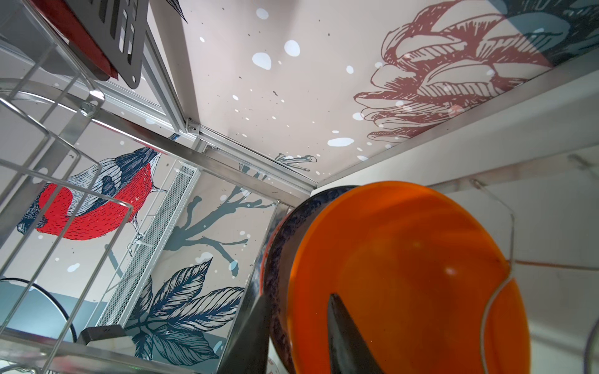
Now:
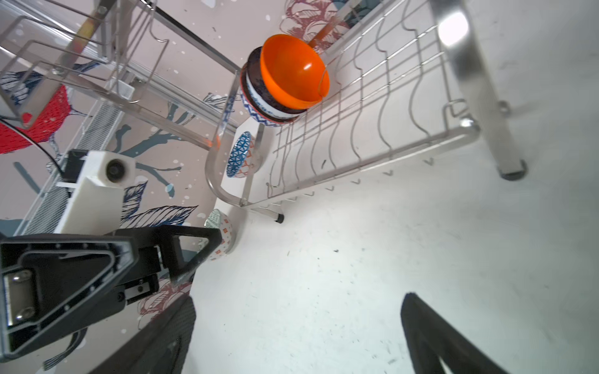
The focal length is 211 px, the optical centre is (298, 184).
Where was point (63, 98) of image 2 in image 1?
[147, 177]
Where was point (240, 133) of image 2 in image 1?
hidden
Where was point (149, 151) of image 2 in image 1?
[216, 223]
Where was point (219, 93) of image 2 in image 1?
[291, 154]
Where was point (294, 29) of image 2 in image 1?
[399, 80]
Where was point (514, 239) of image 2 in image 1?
out of view
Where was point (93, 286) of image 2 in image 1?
out of view
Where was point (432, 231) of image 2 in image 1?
out of view
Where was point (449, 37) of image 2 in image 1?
out of view
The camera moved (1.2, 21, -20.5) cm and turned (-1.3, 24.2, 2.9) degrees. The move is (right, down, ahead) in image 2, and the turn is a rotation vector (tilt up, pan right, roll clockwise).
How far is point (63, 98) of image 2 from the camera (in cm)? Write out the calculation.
In image 1: (147, 177)
Lens distortion: small
Without the rotation = (147, 177) rotated by (1.3, -24.2, -2.9) degrees = (-65, 182)
Shift in x = -65 - 63 = -128 px
Pixels from centre = -65 - 298 = -363 px
Depth = (focal length · move right - pixels from centre · move ahead) / shift = (211 · 1.2 - (-363) · (-20.5)) / (-128) = (253.2 - 7441.5) / (-128) = -7188.3 / (-128) = 56.2 cm
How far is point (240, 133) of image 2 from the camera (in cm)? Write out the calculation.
In image 1: hidden, so can't triangulate
Depth by eye ≈ 75.3 cm
